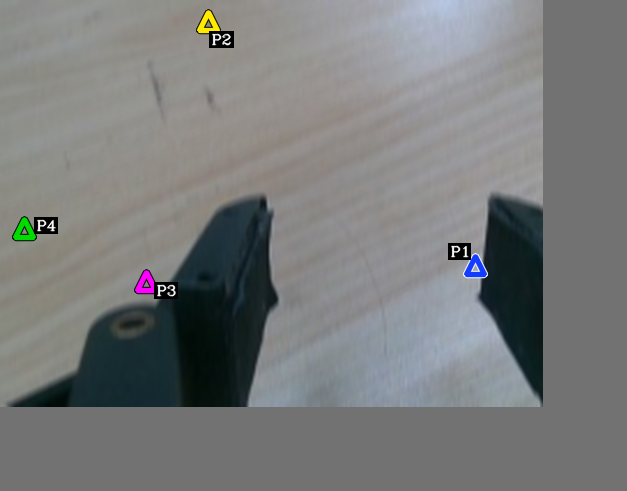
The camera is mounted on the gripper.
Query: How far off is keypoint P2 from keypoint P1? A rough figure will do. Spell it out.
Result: one hundred seventy-six millimetres
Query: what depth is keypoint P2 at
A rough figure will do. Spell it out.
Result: two hundred fifty-one millimetres
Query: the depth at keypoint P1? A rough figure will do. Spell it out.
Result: one hundred fifty millimetres
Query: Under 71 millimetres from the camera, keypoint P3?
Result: no
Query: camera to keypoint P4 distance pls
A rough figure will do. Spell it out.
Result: one hundred ninety-nine millimetres
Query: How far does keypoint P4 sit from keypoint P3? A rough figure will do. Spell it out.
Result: fifty-nine millimetres
